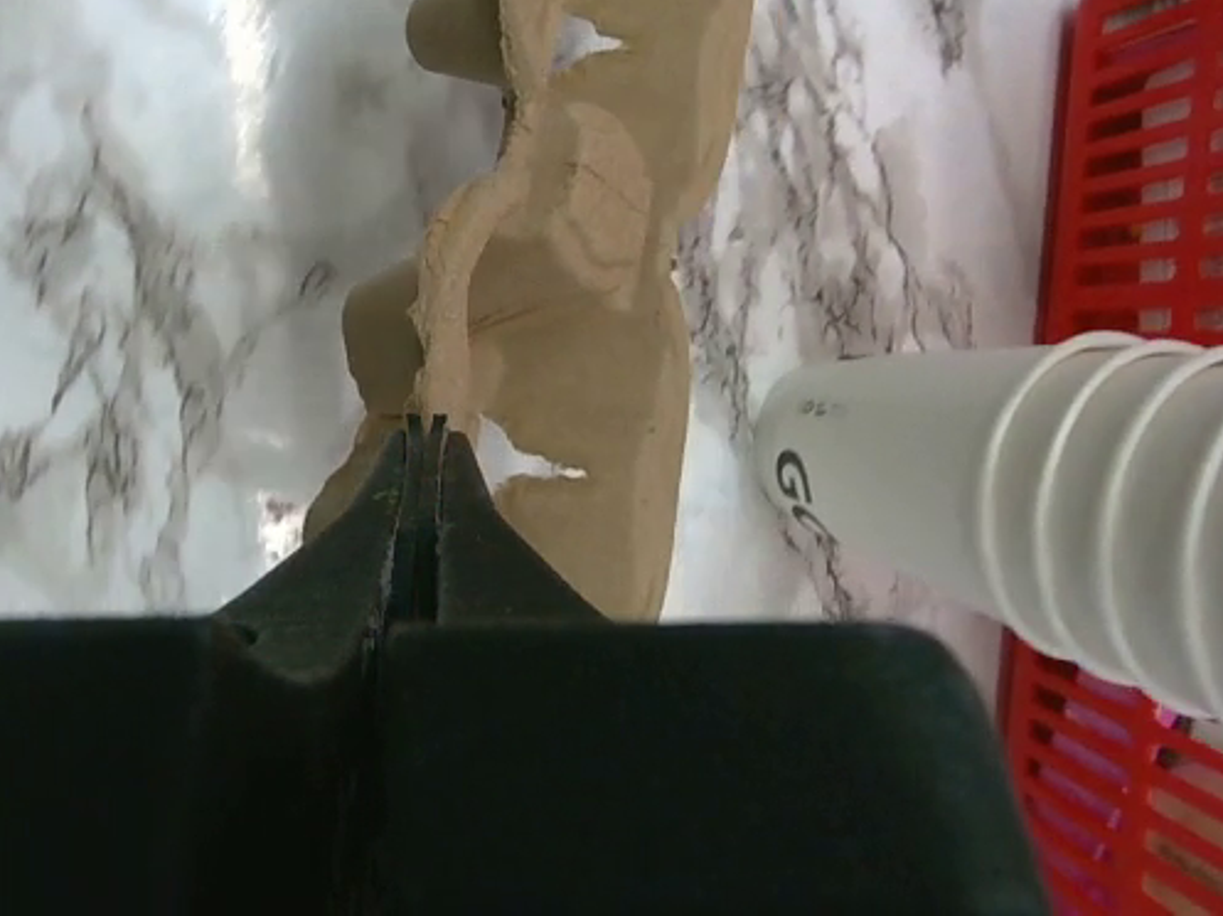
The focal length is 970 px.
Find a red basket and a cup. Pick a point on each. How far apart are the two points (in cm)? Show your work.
Red basket: at (1138, 799), depth ≈ 33.0 cm
Cup: at (1160, 471), depth ≈ 20.4 cm
Difference in the image plane ≈ 15.6 cm
Depth difference = 33.0 - 20.4 = 12.6 cm
Total distance = √(difference in the image plane² + depth difference²) = √(15.6² + 12.6²) = 20.1 cm
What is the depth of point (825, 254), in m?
0.359
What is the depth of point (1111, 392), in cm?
22.5
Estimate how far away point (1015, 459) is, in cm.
23.7
